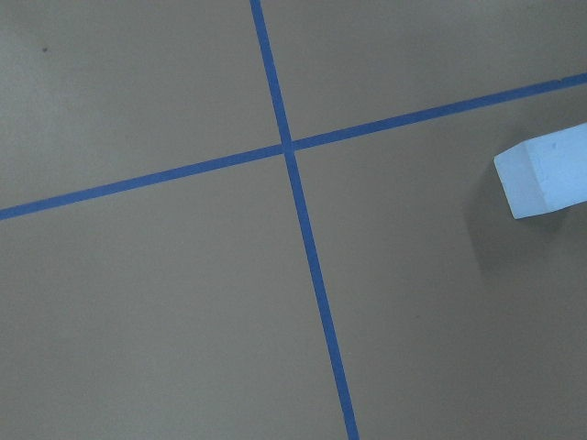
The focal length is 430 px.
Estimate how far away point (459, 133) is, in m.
0.408
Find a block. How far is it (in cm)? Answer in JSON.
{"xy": [543, 170], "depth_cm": 34.4}
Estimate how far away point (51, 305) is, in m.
0.413
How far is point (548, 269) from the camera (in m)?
0.399
